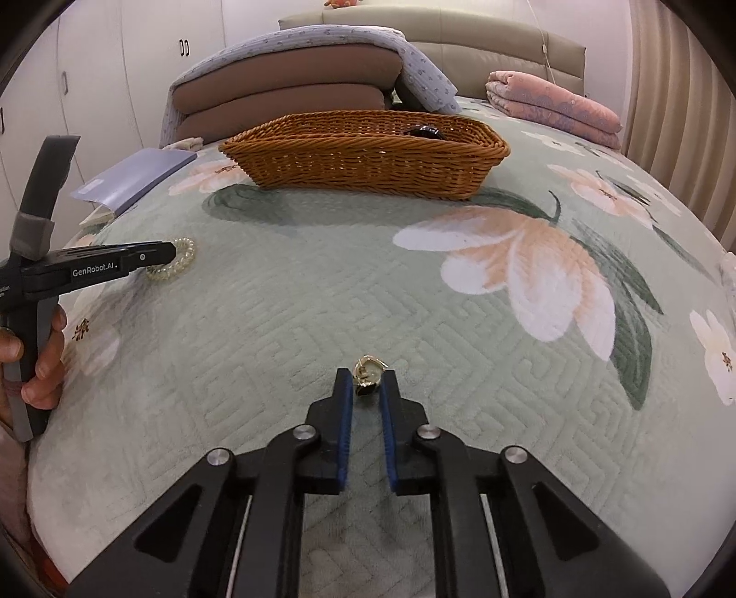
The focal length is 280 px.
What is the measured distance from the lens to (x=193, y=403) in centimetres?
11.8

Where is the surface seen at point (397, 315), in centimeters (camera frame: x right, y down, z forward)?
(1.6, 0.5, 15.4)

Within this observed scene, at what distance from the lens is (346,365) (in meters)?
0.134

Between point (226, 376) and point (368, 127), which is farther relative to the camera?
point (368, 127)

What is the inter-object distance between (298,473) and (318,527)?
4.1cm

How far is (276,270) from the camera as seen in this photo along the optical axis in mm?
184

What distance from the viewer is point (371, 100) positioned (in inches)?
21.28

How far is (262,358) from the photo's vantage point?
0.449ft

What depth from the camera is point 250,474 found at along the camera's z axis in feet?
0.211

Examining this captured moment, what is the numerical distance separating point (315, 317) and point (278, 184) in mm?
195

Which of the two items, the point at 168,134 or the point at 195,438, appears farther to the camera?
the point at 168,134

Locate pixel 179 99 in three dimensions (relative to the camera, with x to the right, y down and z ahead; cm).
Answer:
(-53.2, -58.7, 49.8)

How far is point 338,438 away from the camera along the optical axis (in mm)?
80

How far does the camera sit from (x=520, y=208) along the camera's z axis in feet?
0.789

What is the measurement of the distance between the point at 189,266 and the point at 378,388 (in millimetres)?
180

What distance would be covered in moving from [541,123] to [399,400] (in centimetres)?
130.6

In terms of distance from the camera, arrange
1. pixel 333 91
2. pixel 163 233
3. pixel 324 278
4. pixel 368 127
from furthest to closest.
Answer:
pixel 333 91, pixel 368 127, pixel 163 233, pixel 324 278
